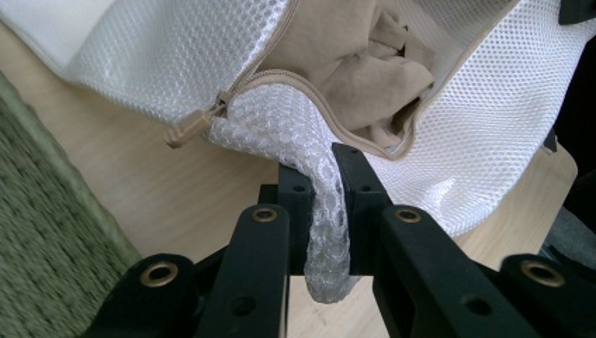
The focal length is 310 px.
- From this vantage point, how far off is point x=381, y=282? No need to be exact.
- 8 cm from the camera.
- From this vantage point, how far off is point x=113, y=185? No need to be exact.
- 24 cm from the camera.
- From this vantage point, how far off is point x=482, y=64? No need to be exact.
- 24 cm from the camera.
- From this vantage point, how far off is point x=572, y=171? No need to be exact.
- 43 cm from the camera.
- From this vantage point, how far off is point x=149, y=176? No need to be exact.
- 25 cm from the camera.
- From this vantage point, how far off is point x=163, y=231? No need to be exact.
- 23 cm from the camera.
